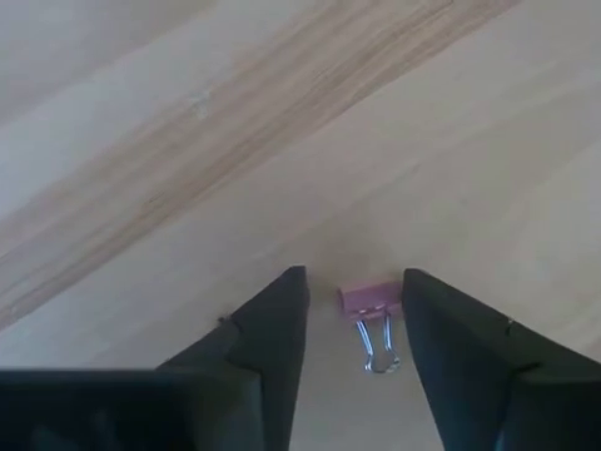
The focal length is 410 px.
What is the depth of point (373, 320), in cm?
10.3
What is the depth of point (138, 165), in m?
0.099
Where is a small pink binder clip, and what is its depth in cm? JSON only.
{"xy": [372, 301], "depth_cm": 10.3}
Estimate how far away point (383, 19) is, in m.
0.104
